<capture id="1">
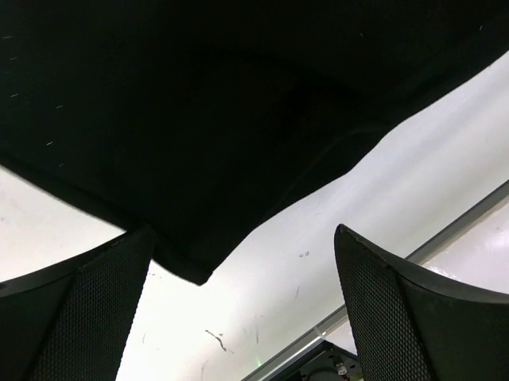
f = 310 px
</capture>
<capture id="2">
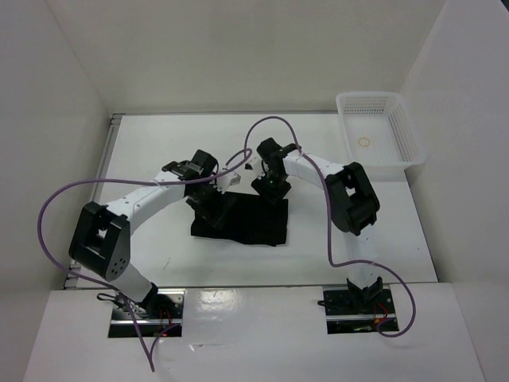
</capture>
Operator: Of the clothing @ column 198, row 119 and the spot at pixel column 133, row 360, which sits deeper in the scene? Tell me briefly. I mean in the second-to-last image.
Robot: The spot at pixel column 133, row 360 is deeper.
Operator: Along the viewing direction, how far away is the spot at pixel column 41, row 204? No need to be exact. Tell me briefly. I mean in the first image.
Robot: Depth: 19cm.
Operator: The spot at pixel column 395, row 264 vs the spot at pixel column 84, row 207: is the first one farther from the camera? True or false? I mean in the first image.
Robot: False
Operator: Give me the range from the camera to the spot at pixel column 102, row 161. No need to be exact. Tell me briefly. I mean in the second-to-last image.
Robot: That's 18cm.
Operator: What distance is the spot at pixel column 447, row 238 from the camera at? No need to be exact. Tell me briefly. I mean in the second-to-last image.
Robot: The depth is 27cm.
